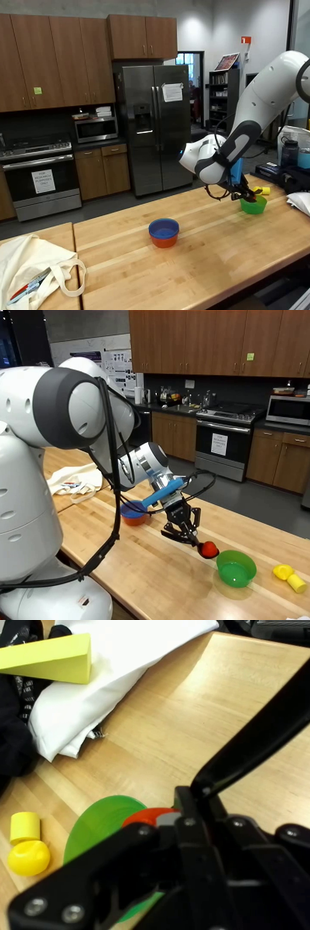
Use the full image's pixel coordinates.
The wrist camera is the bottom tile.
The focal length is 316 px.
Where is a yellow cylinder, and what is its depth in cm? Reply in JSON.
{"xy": [25, 828], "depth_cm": 41.4}
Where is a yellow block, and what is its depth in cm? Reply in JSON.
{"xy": [45, 658], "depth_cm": 43.0}
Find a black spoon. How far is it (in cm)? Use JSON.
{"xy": [251, 734], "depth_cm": 11.3}
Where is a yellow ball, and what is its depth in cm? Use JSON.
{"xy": [29, 858], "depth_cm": 38.2}
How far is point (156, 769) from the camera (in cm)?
36.6
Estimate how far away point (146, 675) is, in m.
0.430
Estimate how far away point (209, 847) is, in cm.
10.2
